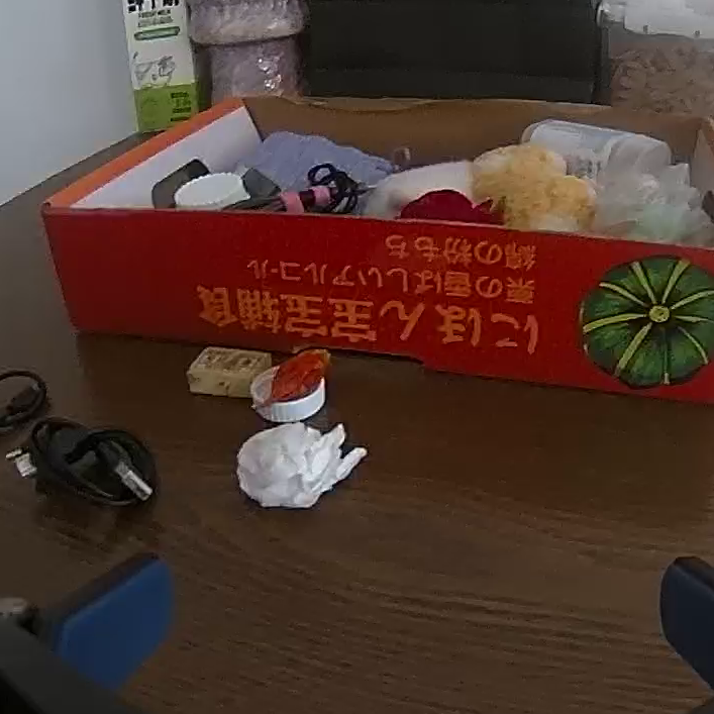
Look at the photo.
A ruler laid along the white tissue at <291, 464> would read about 4.2 cm.
Ranking the white lid at <223, 190> and the white tissue at <291, 464> by depth, the farther comes out as the white lid.
The width of the white tissue at <291, 464> is 2.9 cm.
